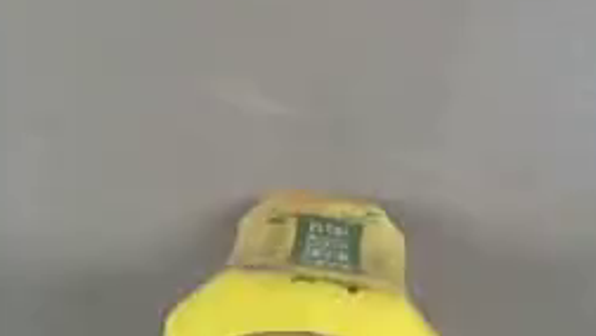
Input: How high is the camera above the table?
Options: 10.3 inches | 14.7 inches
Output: 14.7 inches
